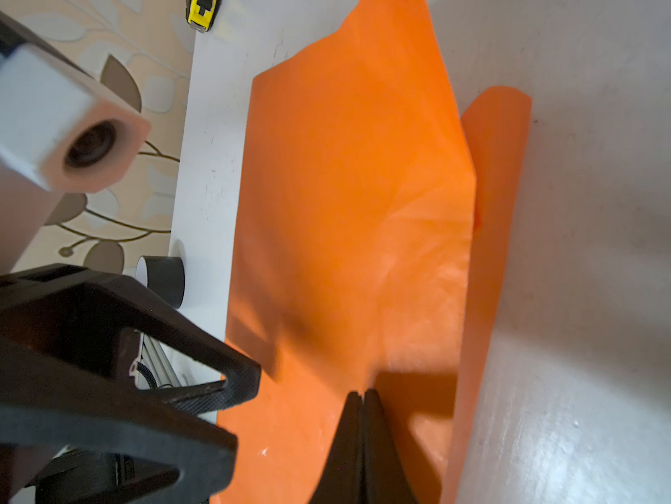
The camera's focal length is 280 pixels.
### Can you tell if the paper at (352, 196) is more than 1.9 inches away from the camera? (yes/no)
yes

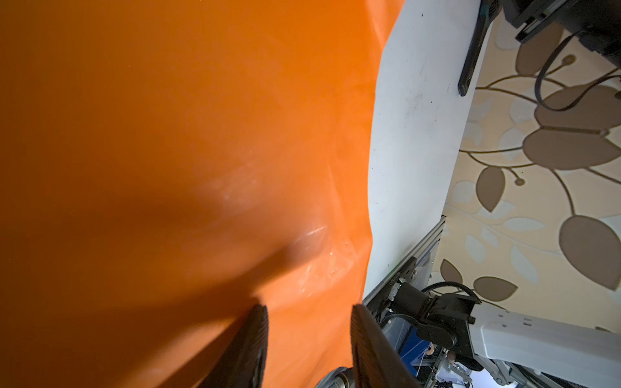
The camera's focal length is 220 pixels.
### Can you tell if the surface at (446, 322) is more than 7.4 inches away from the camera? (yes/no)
yes

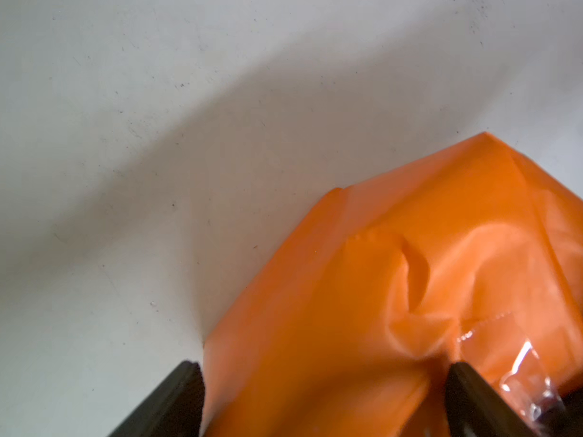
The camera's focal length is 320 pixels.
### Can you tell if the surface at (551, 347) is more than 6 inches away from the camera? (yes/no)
no

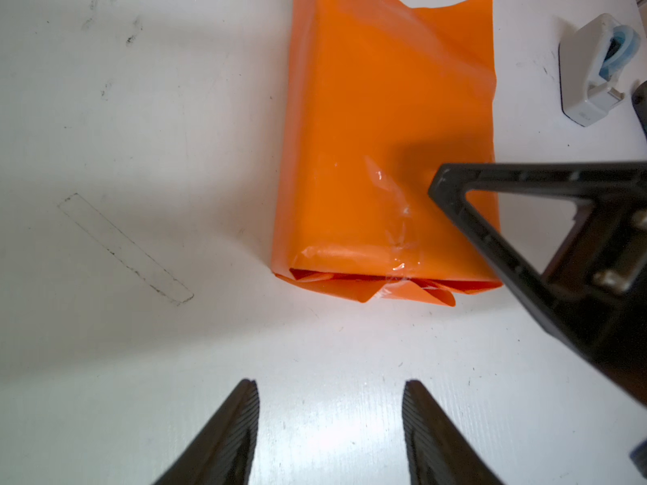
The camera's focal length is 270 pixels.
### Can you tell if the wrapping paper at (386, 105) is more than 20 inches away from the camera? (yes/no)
no

